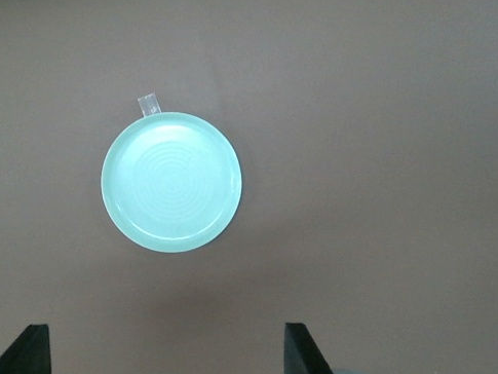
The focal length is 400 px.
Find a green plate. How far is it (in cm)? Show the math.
Position in the image: (171, 172)
Edges: (171, 112), (171, 252)
Apparent span = 252 − 112 = 140 px
Real span ≈ 18.4 cm
Distance from the camera = focal length × real span ÷ apparent span = 400 × 18.4 ÷ 140 = 52.6 cm
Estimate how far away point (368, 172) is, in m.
0.526
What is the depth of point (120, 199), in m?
0.525
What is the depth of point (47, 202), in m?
0.539
